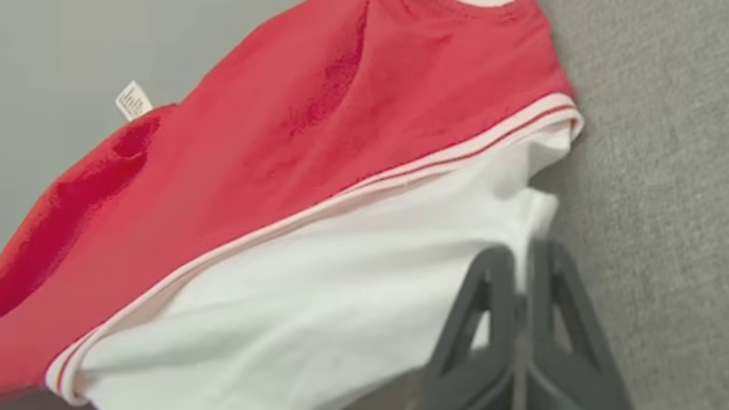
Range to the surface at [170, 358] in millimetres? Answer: 172
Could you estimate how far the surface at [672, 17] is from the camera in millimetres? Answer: 201
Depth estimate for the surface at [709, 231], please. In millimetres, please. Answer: 145
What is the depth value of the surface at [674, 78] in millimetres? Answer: 183
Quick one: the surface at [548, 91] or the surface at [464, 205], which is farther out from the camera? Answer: surface at [548, 91]
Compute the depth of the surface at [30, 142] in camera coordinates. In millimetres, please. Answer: 930
